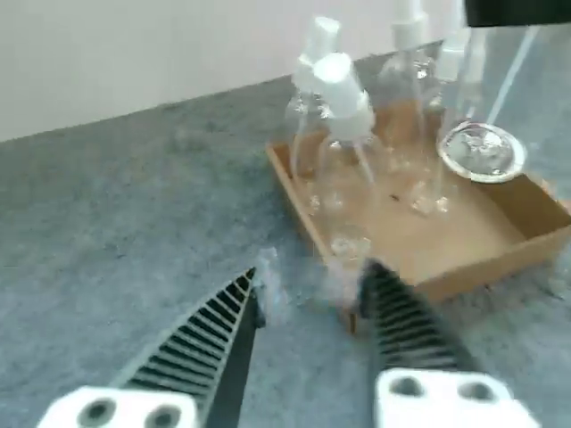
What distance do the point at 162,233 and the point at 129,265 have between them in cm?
3.5

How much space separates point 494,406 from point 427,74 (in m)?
0.247

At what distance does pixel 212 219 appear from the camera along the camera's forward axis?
0.327 metres

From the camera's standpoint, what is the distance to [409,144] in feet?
1.152

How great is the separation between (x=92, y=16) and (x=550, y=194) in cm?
40.4

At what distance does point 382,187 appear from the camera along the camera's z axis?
1.082 feet

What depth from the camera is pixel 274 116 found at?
16.25 inches

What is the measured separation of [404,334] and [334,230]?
0.214 m

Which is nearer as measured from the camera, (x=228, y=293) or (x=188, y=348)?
(x=188, y=348)

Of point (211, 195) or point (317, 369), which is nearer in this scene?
point (317, 369)

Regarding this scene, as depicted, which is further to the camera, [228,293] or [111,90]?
[111,90]

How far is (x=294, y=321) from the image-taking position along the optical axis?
0.859ft

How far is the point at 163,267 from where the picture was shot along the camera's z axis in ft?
0.989

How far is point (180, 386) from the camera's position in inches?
3.27

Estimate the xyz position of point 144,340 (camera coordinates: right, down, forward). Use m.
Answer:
(-0.091, 0.083, 0.264)

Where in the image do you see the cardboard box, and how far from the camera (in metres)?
(485, 236), 0.289 metres

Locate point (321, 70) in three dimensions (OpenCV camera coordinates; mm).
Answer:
(17, -67, 191)

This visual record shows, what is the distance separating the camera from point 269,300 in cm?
12.2
